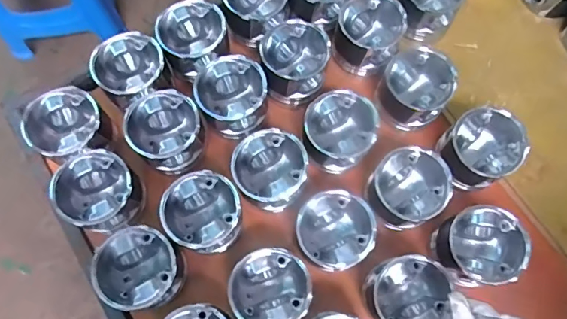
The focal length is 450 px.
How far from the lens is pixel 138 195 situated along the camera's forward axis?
58.8 cm

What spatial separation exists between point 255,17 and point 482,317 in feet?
1.504

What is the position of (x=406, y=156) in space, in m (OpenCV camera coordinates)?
(0.156, -0.004, 0.573)

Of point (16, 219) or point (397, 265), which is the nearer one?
point (397, 265)

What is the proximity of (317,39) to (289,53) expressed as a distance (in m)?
0.044

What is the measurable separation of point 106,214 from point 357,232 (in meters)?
0.309

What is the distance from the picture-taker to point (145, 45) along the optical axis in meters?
0.620

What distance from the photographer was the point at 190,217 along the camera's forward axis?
583 mm

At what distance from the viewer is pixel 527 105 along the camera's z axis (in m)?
0.669

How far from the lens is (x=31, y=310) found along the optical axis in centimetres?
118.4

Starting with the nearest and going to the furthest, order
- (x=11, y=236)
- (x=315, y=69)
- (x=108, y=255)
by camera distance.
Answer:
(x=108, y=255)
(x=315, y=69)
(x=11, y=236)

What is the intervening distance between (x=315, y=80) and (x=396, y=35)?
4.97 inches

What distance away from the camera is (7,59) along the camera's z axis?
138.0cm

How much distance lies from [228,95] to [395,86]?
0.231 m

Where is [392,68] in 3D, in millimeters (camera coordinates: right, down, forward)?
(145, -122, 603)

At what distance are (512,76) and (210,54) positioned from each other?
450 mm

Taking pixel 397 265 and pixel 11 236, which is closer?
pixel 397 265

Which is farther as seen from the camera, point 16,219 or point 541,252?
point 16,219

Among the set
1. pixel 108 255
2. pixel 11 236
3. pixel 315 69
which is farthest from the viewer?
pixel 11 236

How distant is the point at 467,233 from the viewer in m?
0.578

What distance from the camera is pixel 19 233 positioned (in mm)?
1229

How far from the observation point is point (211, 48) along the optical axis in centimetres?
60.4

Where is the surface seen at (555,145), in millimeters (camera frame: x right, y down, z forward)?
(390, -20, 648)
